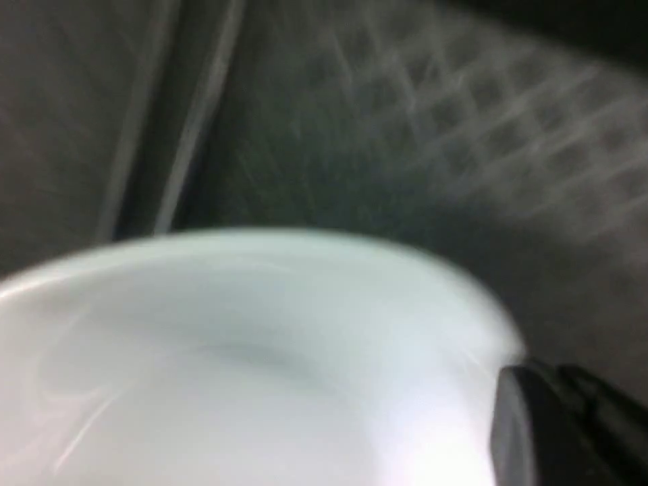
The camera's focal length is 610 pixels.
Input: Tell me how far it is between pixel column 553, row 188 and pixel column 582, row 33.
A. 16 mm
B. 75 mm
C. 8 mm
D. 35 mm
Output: D.
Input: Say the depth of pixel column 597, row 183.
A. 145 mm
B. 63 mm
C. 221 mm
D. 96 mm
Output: A.
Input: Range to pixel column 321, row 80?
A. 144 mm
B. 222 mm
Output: A.
